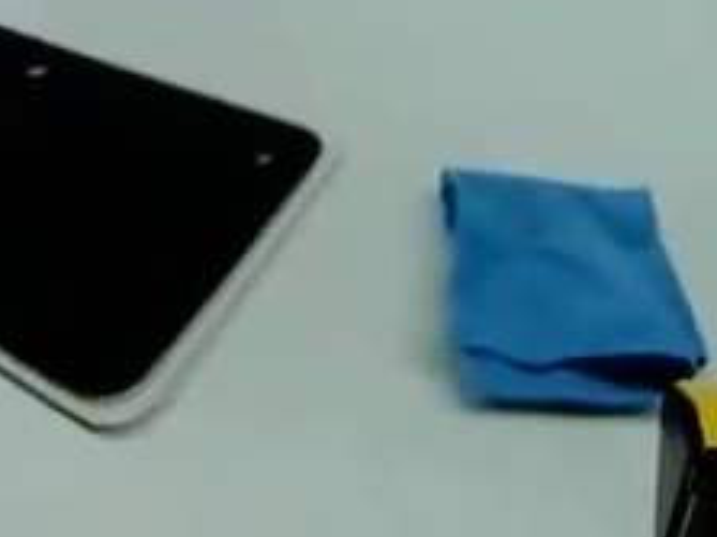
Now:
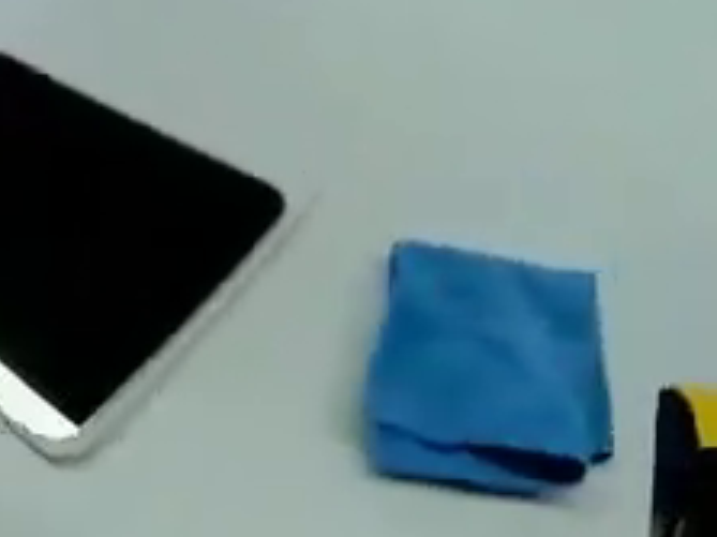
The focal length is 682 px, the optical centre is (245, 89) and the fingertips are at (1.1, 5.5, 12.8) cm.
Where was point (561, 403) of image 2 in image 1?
[648, 310]
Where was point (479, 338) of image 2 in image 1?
[551, 256]
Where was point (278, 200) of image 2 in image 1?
[314, 143]
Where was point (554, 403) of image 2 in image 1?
[642, 311]
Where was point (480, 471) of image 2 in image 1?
[582, 387]
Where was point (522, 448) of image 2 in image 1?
[632, 353]
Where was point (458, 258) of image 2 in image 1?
[510, 183]
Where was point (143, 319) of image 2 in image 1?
[184, 270]
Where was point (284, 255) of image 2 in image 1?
[324, 197]
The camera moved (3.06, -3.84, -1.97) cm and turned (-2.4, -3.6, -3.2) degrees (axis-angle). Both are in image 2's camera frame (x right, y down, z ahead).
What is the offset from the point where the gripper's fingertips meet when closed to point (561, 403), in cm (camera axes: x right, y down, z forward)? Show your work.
In image 1: (648, 310)
Lens distortion: too large to triangulate
Estimated depth ≈ 20.9 cm
Right of the camera ≈ 11.4 cm
Down from the camera ≈ 11.4 cm
From the fingertips = (right, down, depth) - fingertips = (11.4, 11.4, 20.9) - (1.1, 5.5, 12.8) = (10.3, 5.9, 8.1) cm
If I closed now, would that point be between the fingertips? no
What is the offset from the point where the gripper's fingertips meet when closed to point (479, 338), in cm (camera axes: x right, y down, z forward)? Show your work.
In image 1: (551, 256)
Lens distortion: large, but it has little effect on this depth
Without the rotation = (551, 256) rotated by (2.4, 3.6, 3.2) degrees = (591, 249)
Parallax in x = 591 - 479 = 112 px
Pixels from centre = 591 - 245 = 346 px
Depth = (focal length × move right - pixels from centre × move ahead) / parallax = (682 × 3.06 - 346 × (-1.97)) / 112 = (2086.92 - (-681.62)) / 112 = 2768.54 / 112 = 24.7 cm
Right of the camera ≈ 9.3 cm
Down from the camera ≈ 9.9 cm
From the fingertips = (right, down, depth) - fingertips = (9.3, 9.9, 24.7) - (1.1, 5.5, 12.8) = (8.2, 4.4, 11.9) cm
If I closed now, would that point be between the fingertips? no
